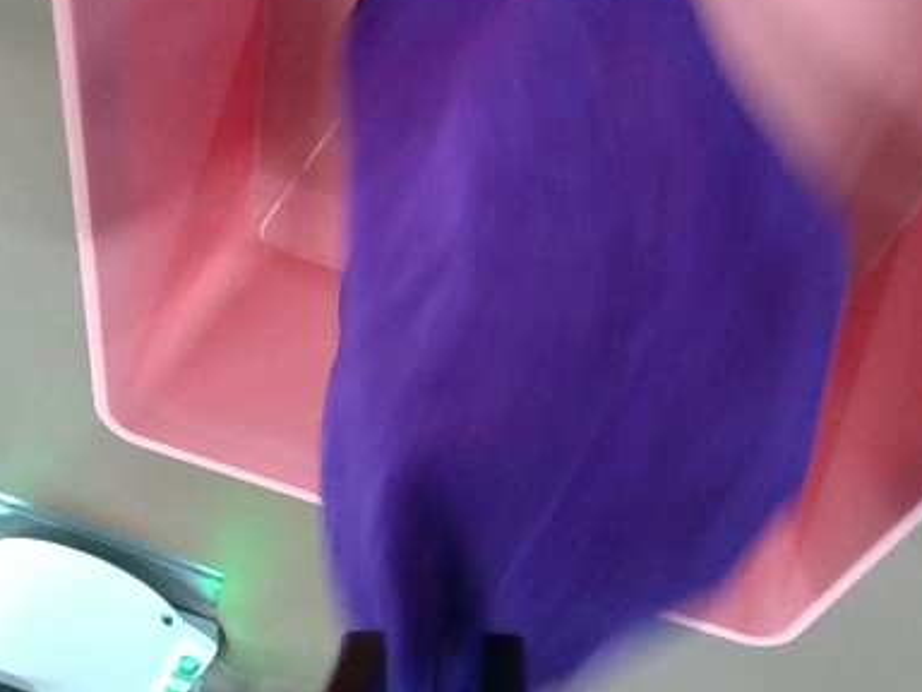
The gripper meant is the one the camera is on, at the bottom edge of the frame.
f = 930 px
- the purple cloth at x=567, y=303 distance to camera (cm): 23.3
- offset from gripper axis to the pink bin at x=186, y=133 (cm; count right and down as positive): -8.2, -11.1
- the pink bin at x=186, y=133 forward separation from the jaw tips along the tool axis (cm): 12.9
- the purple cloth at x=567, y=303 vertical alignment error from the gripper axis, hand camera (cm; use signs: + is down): -6.3
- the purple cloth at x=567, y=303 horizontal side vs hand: right
